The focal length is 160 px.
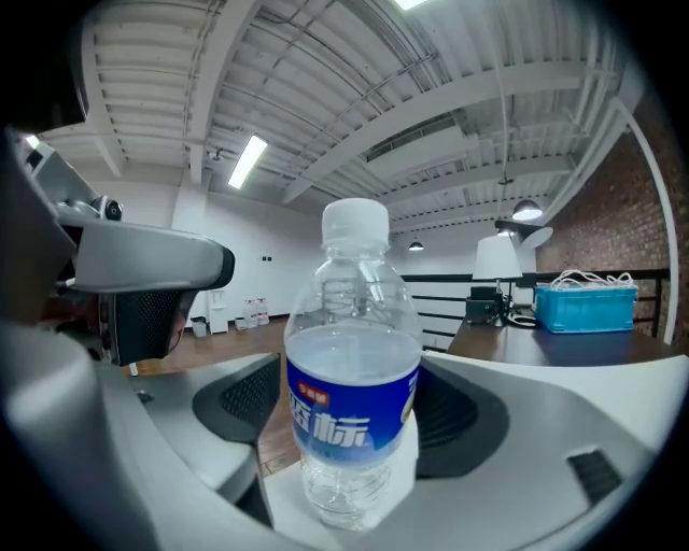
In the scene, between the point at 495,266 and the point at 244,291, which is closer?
the point at 495,266

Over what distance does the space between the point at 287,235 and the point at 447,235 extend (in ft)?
15.61

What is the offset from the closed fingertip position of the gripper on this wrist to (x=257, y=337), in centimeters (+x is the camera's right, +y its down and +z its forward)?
(-134.0, 92.7, 215.4)

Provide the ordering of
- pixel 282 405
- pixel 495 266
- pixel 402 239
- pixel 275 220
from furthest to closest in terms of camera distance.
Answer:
pixel 402 239 → pixel 275 220 → pixel 282 405 → pixel 495 266

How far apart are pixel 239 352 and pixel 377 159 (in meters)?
3.14

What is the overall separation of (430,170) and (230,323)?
4.58 m

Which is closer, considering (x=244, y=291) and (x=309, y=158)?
(x=309, y=158)

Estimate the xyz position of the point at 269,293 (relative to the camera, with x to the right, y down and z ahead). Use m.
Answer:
(-1.511, 0.381, 3.100)

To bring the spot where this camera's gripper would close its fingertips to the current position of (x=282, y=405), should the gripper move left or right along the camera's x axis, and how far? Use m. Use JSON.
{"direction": "left", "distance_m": 0.476}

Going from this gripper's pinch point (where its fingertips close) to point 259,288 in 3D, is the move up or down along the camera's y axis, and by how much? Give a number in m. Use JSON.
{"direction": "down", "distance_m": 0.231}

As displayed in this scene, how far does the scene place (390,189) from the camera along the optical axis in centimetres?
326.1

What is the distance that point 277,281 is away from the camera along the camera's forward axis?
3.21 m

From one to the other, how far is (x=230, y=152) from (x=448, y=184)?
3.49m

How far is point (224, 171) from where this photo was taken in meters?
2.25

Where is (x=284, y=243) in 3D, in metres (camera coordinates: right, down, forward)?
(-1.276, -0.657, 3.322)

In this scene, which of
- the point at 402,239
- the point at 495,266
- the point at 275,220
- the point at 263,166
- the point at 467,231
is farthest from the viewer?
the point at 402,239

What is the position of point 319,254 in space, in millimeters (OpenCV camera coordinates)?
(-618, -488, 3914)

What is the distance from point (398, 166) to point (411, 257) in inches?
161.96

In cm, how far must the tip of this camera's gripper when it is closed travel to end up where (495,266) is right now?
71.0

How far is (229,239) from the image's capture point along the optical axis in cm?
257.5

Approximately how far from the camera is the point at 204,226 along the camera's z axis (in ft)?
7.38

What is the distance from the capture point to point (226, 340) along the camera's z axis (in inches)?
77.89

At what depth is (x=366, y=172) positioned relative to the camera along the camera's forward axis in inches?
105.50

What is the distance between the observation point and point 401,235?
5891mm

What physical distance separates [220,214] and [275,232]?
1.12 meters

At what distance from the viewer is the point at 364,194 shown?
11.416 ft

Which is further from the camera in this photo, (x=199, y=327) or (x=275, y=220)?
(x=275, y=220)
